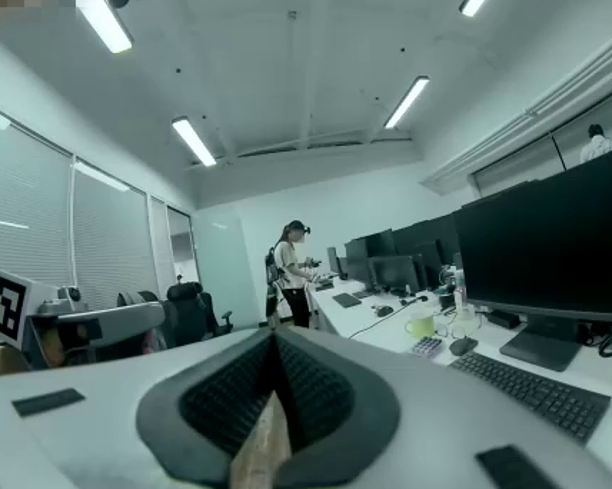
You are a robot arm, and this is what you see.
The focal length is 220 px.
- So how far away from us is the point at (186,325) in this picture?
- The camera is separated from the point at (186,325) by 198.8 centimeters.
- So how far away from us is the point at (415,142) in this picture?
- The camera is separated from the point at (415,142) by 451.7 centimeters.
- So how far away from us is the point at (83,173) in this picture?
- The camera is separated from the point at (83,173) by 123.0 centimeters.
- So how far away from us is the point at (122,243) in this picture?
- The camera is separated from the point at (122,243) by 171.0 centimeters.
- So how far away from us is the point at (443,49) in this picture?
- The camera is separated from the point at (443,49) by 209.5 centimeters.
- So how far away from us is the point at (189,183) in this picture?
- The camera is separated from the point at (189,183) by 371.6 centimeters.
